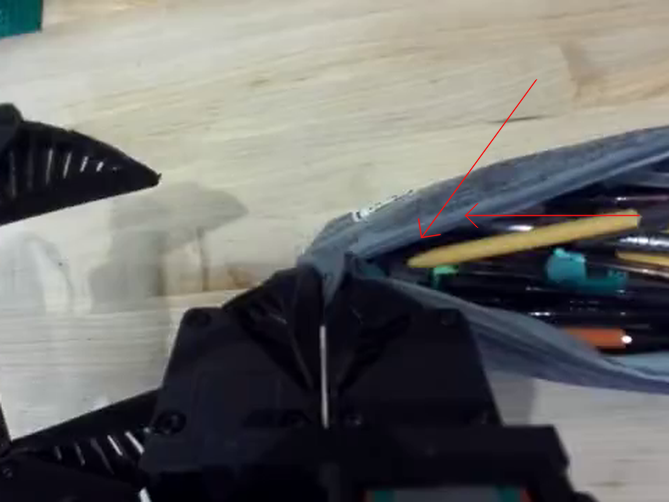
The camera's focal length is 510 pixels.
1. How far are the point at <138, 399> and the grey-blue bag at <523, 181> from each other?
Roughly 19 centimetres.
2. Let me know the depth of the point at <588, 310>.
26 centimetres, roughly.
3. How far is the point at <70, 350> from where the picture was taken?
Its depth is about 35 centimetres.
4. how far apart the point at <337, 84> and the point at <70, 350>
About 26 centimetres.
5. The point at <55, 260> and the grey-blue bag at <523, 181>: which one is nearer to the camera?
The grey-blue bag at <523, 181>, by the look of it.
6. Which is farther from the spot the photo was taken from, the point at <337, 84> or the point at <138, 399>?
It would be the point at <337, 84>.
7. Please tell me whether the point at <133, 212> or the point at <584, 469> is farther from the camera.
Looks like the point at <133, 212>.
